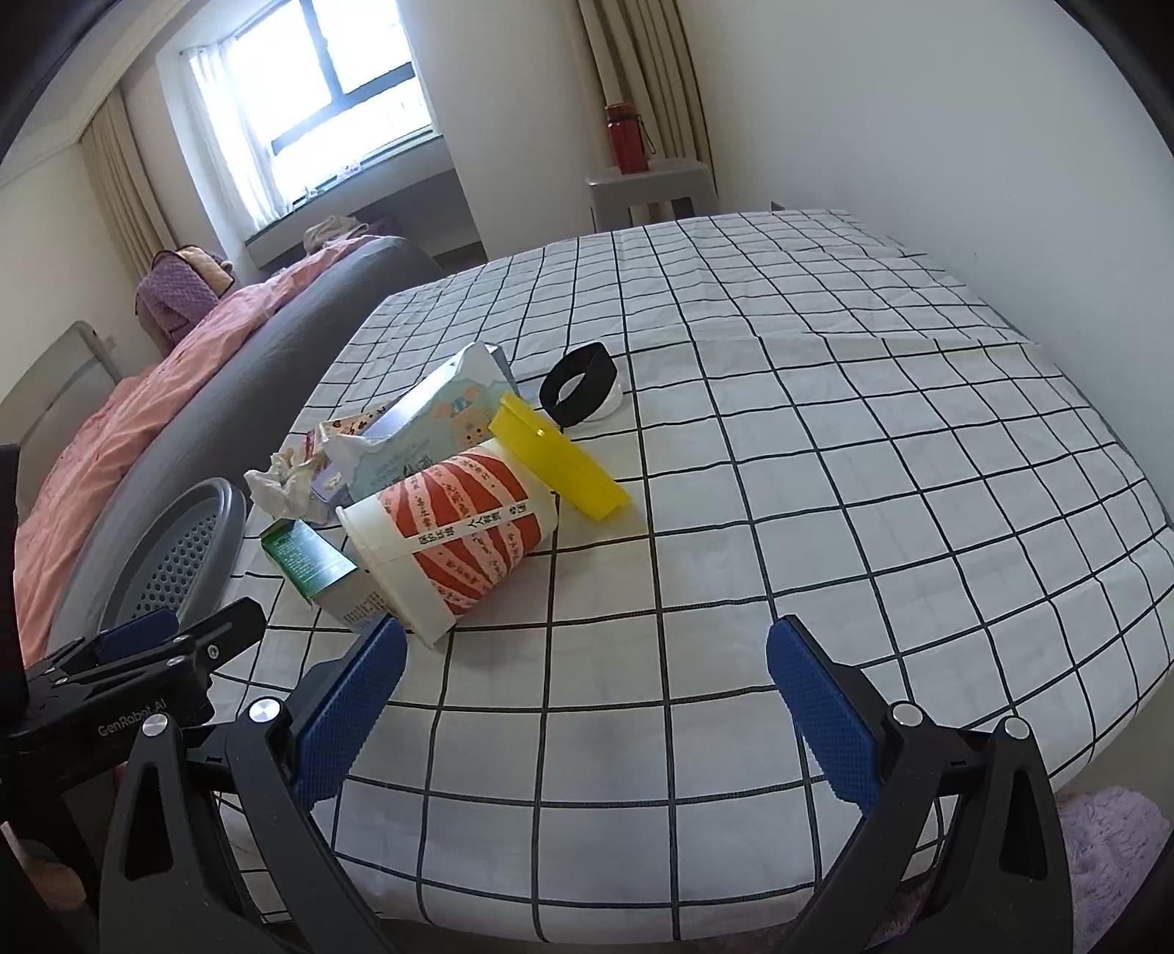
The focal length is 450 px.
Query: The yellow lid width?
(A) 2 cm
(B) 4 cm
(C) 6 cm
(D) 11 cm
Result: (A) 2 cm
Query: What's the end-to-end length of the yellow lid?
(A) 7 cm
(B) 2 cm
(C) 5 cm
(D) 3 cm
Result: (A) 7 cm
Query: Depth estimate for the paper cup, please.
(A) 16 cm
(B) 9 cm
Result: (A) 16 cm
